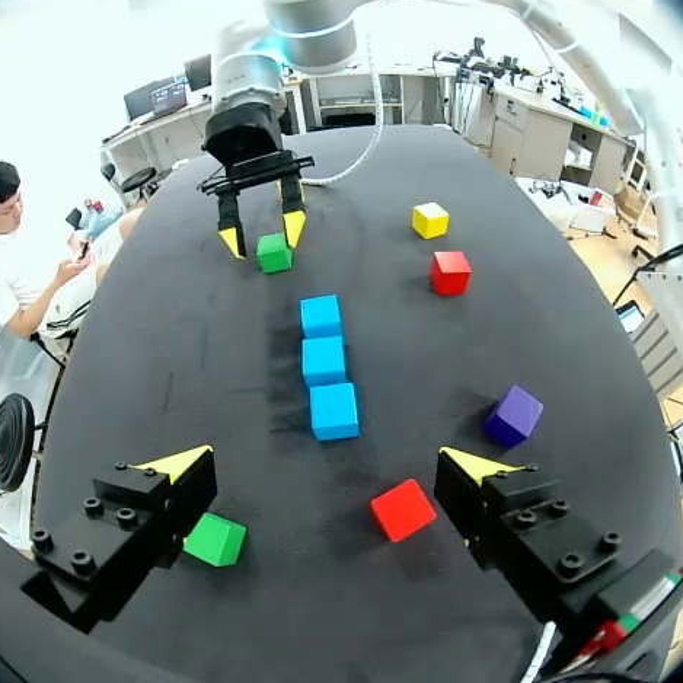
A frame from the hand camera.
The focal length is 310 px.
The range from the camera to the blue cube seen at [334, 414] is 19.6 cm.
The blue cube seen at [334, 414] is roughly 3.0 cm across.
